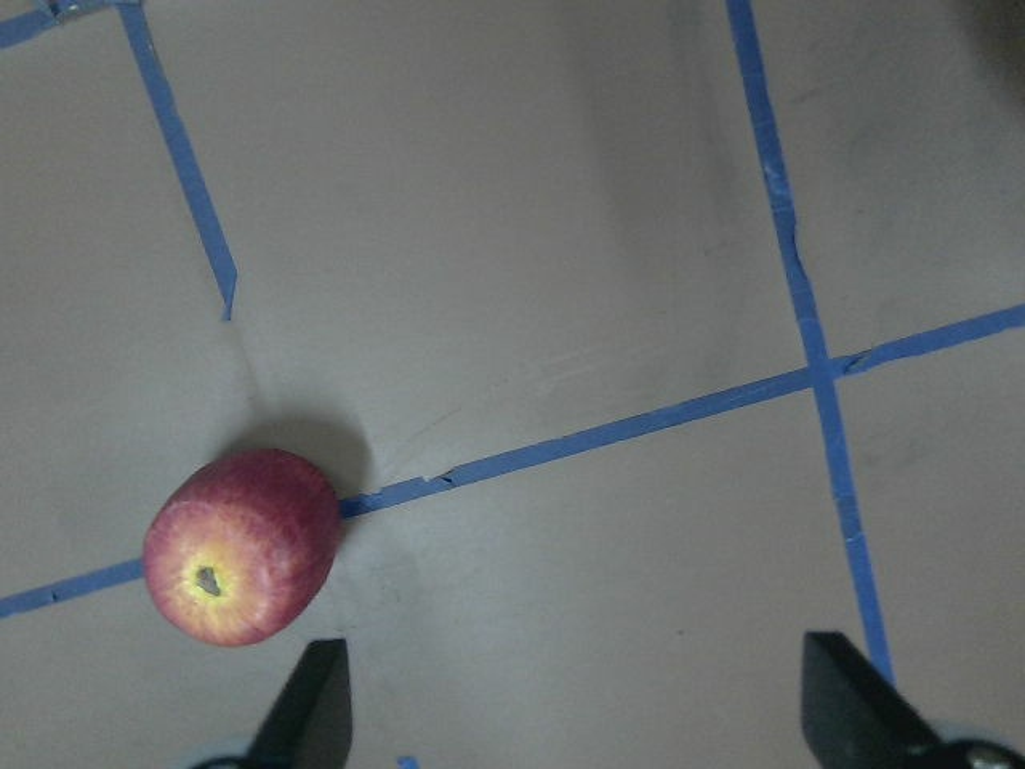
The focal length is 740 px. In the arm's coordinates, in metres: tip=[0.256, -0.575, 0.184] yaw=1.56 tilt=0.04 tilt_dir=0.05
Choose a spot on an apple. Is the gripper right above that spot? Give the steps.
Apple: at (241, 548)
Spot straight below the gripper: (541, 446)
Error right in the picture ≈ -0.119 m
Error up in the picture ≈ -0.021 m
Picture right, in the arm's axes = (cos(yaw), sin(yaw)) = (cos(1.56), sin(1.56)) = (0.011, 1.000)
Picture up, in the arm's axes = (-sin(yaw), cos(yaw)) = (-1.000, 0.011)
Move = error right · picture right + error up · picture up = -0.119 · (0.011, 1.000) + (-0.021) · (-1.000, 0.011) = (0.020, -0.119) m
Goal = tip + move = (0.256, -0.575) + (0.020, -0.119) = (0.276, -0.694) m
Length of the move = √(0.020² + (-0.119)²) = 0.121 m
Lined up (within 0.02 m)? 0.121 ≥ 0.02, so no
